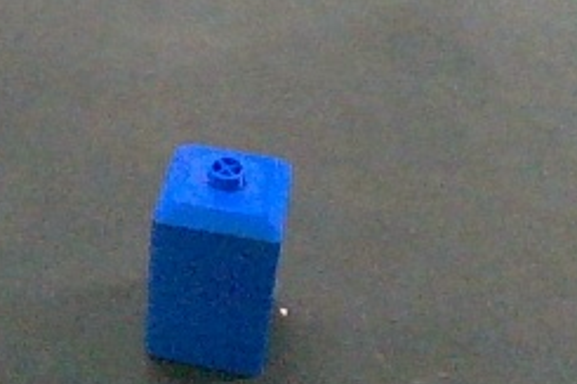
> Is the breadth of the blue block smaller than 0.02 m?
no
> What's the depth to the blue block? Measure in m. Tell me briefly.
Close to 0.328 m.
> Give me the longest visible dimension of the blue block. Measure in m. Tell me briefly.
0.085 m.
